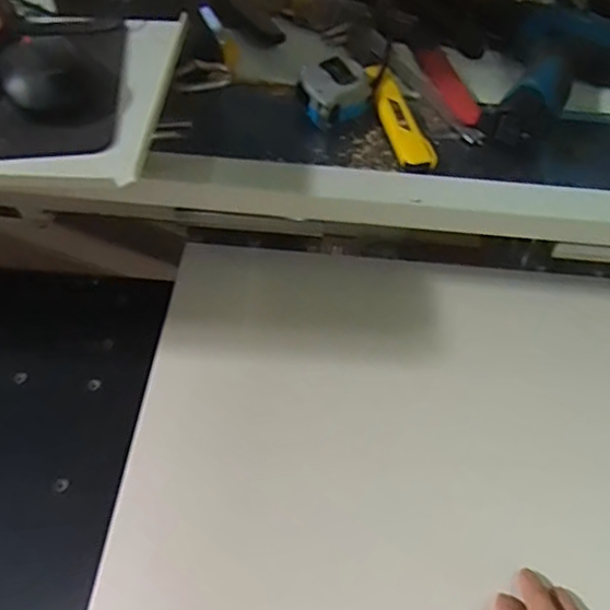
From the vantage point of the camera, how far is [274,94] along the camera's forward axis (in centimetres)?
65.4

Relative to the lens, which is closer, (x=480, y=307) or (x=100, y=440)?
(x=100, y=440)

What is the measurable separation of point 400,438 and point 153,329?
257 millimetres

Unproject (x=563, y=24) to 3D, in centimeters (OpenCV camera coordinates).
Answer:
(27.6, -30.0, 66.4)

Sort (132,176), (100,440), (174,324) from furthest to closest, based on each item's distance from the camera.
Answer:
1. (174,324)
2. (100,440)
3. (132,176)

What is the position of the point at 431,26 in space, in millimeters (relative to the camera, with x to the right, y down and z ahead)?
(150, -330, 737)

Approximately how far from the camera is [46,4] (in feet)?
1.769

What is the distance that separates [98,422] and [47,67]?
0.299 m

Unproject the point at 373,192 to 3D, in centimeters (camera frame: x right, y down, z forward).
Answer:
(6.1, -9.9, 55.1)

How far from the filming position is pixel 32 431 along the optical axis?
56.1cm

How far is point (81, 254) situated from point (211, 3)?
842mm

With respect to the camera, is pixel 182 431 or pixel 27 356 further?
pixel 27 356

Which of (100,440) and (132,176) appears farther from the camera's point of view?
(100,440)

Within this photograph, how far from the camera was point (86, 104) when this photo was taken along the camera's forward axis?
0.451 m

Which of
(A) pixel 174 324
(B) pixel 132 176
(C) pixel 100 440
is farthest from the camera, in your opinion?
(A) pixel 174 324

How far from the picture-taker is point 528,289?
0.629 m

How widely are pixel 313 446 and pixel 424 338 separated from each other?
14.8cm

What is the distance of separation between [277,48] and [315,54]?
4.1cm

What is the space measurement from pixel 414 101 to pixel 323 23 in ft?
0.479

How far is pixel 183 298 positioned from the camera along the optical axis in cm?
61.2

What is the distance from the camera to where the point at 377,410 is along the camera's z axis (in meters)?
0.584

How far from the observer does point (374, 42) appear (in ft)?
2.199

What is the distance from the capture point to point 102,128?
0.446 m
